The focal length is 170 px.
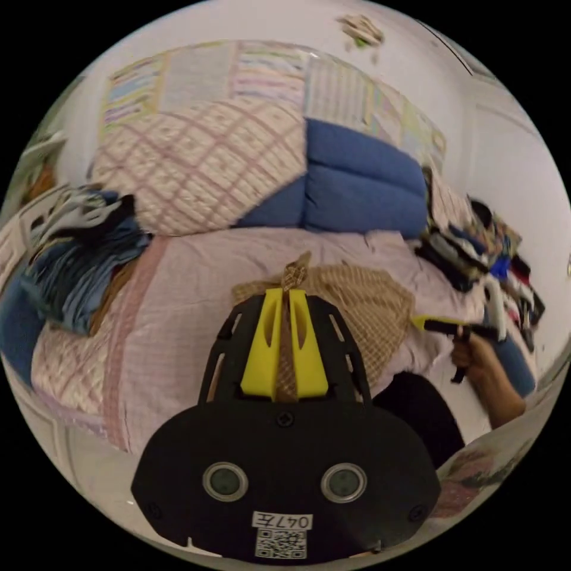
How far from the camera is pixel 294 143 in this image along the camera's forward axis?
2.512 ft

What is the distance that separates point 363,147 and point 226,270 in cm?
128.3

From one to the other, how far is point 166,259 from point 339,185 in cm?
110.8

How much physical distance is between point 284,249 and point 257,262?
0.609 feet

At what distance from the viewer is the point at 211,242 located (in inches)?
31.32

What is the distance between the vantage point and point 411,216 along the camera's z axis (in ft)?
3.936

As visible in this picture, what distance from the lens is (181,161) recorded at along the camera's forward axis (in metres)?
0.615

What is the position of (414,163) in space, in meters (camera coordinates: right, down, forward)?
(1.176, -1.194, 1.020)

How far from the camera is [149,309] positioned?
45.6cm

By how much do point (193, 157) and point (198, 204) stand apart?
273 mm

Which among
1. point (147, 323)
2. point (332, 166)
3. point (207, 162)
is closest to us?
point (147, 323)

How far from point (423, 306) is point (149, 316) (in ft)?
3.770

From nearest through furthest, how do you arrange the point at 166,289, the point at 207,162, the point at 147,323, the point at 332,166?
the point at 147,323, the point at 166,289, the point at 207,162, the point at 332,166

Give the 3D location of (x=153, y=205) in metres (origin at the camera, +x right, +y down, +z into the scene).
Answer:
(-0.724, -0.460, 0.657)

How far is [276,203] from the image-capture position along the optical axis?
90.5 centimetres

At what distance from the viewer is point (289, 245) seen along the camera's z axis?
0.876 metres

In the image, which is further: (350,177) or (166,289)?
(350,177)

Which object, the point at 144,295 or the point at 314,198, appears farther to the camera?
the point at 314,198

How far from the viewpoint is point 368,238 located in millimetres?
1116

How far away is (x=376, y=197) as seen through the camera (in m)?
1.040

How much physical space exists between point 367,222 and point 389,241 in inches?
9.09

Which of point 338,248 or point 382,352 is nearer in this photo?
point 382,352

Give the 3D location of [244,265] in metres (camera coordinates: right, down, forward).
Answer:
(-0.187, -0.109, 0.695)
